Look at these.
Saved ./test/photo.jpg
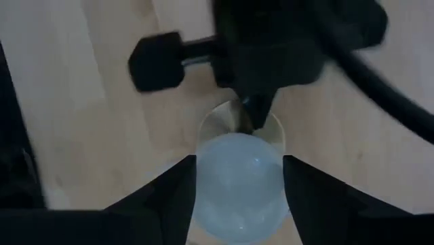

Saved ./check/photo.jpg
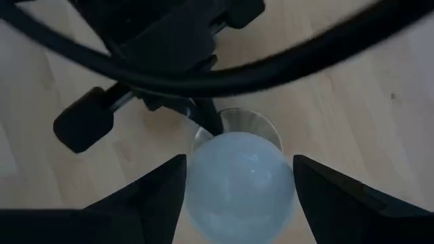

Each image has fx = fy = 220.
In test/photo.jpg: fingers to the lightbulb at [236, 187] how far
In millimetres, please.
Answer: 13 millimetres.
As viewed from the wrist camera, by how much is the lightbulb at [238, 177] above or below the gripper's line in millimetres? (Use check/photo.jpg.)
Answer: Down 6 millimetres.
